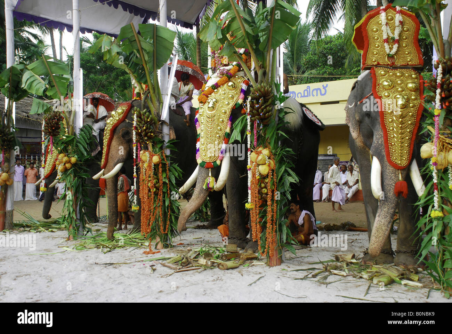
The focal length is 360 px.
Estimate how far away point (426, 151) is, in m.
3.47
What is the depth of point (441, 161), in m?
3.39
